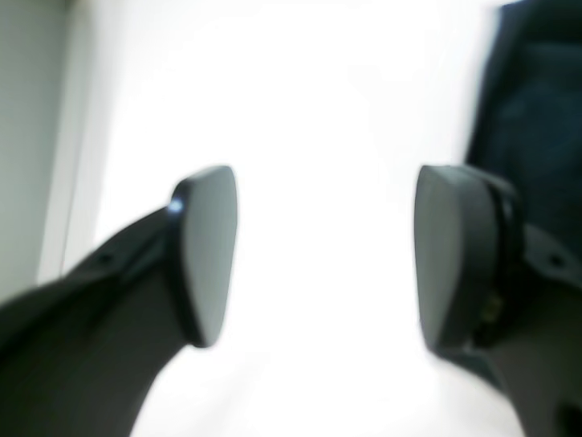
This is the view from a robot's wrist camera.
Which has the larger distance to the camera, the surface at (201, 417) or the surface at (395, 420)?
surface at (201, 417)
Depth ordering question: the surface at (525, 71) in front of the surface at (314, 338) relative to the camera? Reply YES or NO.
YES
The surface at (306, 59) vs the surface at (387, 342): how much deeper into the scene is the first in inches?
2.0
Could you estimate how far the surface at (386, 157) is from the camera in inches?
9.5
Checking: how far is the surface at (314, 338) from the surface at (386, 157) in inches?
4.6
